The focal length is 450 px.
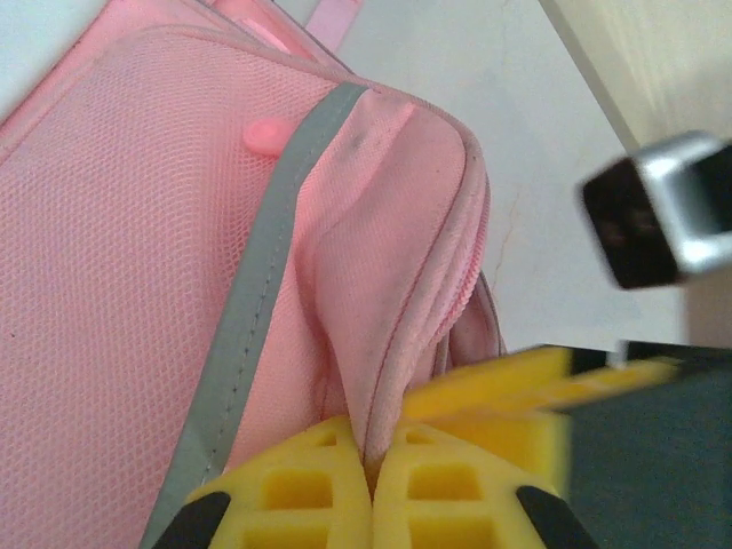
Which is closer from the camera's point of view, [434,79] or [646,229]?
[646,229]

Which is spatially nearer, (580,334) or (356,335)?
(356,335)

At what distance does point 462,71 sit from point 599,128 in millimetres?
184

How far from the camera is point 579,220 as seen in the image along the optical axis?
412mm

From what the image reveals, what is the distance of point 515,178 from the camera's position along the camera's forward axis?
1.247ft

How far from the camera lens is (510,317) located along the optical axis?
1.126 feet

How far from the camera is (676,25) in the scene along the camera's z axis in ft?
1.440

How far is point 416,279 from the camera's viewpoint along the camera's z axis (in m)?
0.086

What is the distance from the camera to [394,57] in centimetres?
34.2

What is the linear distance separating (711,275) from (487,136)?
0.902 ft

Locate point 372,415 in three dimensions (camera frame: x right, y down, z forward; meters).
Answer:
(0.001, 0.025, 0.078)

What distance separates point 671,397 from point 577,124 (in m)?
0.417

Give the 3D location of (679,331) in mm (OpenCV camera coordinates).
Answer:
(320, 59, 455)

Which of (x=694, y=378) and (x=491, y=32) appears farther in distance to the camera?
(x=491, y=32)

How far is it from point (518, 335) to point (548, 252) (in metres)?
0.084

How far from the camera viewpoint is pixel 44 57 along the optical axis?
164mm

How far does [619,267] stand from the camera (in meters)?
0.147

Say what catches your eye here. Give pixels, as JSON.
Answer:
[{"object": "grey-blue trim strip", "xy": [262, 286]}]
